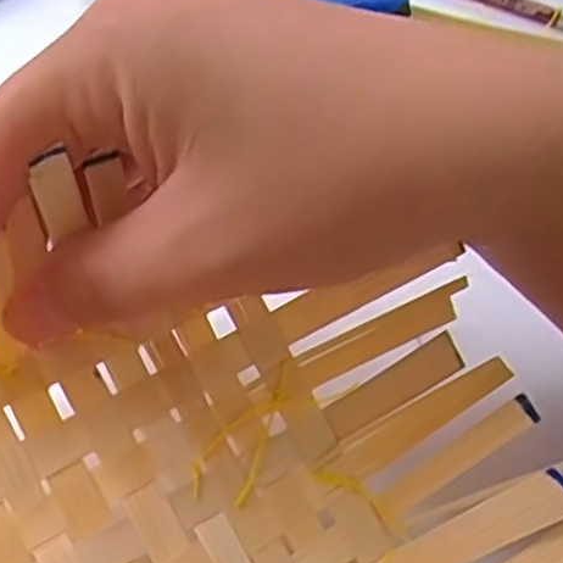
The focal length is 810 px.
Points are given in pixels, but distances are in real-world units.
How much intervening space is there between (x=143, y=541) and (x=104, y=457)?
0.069ft

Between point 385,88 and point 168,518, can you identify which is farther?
point 168,518

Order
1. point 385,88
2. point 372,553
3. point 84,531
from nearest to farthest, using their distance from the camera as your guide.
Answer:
point 385,88 → point 84,531 → point 372,553

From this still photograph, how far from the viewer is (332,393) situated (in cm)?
20.9

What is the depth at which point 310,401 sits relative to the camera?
21.1 cm

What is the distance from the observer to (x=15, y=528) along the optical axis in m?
0.18

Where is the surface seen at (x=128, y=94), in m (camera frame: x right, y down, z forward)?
(-0.029, -0.035, 0.151)

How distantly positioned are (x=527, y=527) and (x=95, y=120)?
0.13 meters

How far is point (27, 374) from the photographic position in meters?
0.19

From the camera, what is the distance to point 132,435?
0.637 feet

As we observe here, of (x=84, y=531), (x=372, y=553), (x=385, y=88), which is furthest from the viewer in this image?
(x=372, y=553)

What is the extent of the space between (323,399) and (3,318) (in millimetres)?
82

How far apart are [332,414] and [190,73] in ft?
0.33

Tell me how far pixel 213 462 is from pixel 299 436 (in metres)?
0.02

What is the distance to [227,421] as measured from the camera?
0.669ft

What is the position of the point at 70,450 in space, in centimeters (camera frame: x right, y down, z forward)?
(-4.9, 3.9, 18.8)

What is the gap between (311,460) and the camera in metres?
0.21

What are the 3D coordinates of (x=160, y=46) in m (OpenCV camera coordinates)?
(-0.023, -0.044, 0.149)

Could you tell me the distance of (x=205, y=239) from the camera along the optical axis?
15.5 cm

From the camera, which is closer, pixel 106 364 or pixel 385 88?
pixel 385 88

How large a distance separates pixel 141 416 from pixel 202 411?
0.61 inches

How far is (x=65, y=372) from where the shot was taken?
19.4 centimetres

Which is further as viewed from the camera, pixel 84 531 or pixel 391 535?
pixel 391 535
